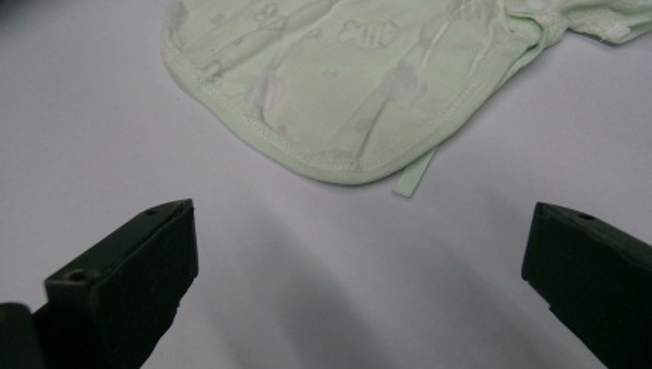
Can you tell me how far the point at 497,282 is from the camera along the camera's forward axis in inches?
4.38

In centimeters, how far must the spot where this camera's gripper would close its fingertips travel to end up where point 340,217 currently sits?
2.1

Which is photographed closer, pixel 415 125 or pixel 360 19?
pixel 415 125

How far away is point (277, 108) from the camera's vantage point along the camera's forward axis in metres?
0.163

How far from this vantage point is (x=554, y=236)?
7.5cm

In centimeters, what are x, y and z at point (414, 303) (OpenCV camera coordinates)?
(3.0, 4.0, 11.2)

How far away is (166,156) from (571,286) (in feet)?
0.537

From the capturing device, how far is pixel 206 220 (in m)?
0.141

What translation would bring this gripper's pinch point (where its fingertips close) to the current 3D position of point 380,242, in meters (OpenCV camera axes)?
(0.012, 0.015, 0.012)

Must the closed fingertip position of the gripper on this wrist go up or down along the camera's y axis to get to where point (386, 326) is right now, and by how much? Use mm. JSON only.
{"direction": "down", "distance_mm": 41}

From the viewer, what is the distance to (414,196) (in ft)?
0.431

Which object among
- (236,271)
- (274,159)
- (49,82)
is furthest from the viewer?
(49,82)

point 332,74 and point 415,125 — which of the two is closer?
point 415,125

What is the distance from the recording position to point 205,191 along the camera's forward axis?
0.149 m

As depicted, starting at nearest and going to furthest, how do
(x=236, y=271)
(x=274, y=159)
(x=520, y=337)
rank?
(x=520, y=337) → (x=236, y=271) → (x=274, y=159)

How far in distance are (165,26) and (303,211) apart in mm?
158

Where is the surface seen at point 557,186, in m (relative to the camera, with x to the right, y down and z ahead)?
(0.087, 0.001, 0.124)

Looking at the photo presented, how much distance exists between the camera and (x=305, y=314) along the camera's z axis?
116mm

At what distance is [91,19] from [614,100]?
12.52 inches

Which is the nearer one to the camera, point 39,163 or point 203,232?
point 203,232

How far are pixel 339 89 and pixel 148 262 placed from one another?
12.3 centimetres

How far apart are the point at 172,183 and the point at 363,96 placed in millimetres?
98

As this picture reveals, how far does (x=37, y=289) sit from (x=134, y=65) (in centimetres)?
13.5

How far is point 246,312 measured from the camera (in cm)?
12.0

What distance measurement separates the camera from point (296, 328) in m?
0.114

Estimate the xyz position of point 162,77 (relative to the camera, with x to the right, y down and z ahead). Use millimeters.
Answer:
(-95, -62, 193)

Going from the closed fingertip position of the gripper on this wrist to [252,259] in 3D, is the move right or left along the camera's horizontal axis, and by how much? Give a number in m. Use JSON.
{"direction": "left", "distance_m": 0.037}
